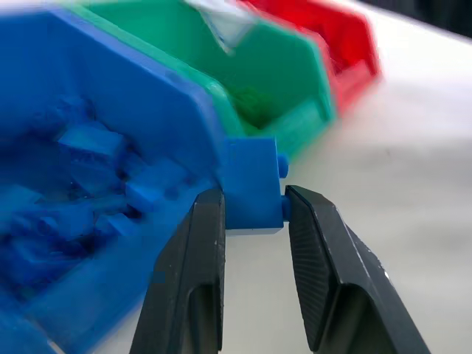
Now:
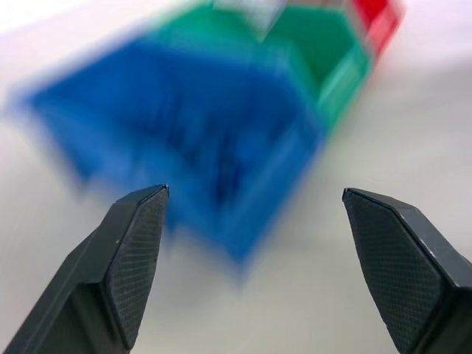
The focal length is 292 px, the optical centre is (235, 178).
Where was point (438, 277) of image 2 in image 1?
on the gripper
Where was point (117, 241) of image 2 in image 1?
on the gripper
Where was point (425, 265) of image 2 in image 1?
on the gripper
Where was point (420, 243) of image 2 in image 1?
on the gripper
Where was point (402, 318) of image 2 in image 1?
on the gripper
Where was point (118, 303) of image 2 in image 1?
on the gripper
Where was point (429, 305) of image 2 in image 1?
on the gripper
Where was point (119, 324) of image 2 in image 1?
on the gripper
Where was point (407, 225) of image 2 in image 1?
on the gripper
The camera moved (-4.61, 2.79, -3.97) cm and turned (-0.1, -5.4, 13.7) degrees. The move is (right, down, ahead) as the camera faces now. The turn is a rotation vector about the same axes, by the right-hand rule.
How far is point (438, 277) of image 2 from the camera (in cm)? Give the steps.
In image 1: it moves with the camera, so can't triangulate
Depth ≈ 5.9 cm
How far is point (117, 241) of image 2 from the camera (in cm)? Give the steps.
In image 1: it moves with the camera, so can't triangulate
Depth ≈ 6.4 cm
